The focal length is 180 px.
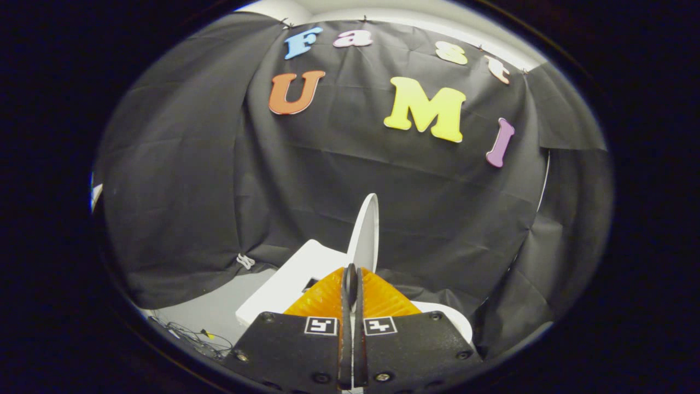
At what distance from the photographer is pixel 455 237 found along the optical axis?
928 mm

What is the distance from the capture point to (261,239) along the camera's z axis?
3.686 feet

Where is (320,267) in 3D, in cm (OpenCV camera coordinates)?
(-9.0, 20.4, 42.8)

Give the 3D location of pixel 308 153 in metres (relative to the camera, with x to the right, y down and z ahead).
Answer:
(-0.263, -0.297, 0.935)

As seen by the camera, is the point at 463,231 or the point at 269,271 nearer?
the point at 463,231

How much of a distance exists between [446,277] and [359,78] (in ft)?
5.052

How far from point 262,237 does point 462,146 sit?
142.8cm

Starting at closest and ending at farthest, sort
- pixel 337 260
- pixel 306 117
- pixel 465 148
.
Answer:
1. pixel 337 260
2. pixel 465 148
3. pixel 306 117

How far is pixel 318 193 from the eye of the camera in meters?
1.001

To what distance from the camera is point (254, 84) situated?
740 millimetres

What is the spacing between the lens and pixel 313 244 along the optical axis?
52.0cm

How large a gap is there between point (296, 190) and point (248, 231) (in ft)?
1.685

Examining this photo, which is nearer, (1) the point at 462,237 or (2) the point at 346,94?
(2) the point at 346,94

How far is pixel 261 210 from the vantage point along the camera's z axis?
1.073 meters

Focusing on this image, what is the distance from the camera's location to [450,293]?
0.976m

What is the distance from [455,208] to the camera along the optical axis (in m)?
0.875

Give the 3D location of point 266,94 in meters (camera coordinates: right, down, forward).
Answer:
(-0.567, -0.765, 0.815)

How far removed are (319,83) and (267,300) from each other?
3.727ft

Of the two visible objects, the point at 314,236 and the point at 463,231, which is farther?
the point at 314,236

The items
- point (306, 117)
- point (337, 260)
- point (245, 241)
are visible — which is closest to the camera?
point (337, 260)

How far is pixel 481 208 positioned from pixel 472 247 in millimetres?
298

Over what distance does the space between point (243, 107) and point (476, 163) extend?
4.737ft

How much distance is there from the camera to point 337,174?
945 mm
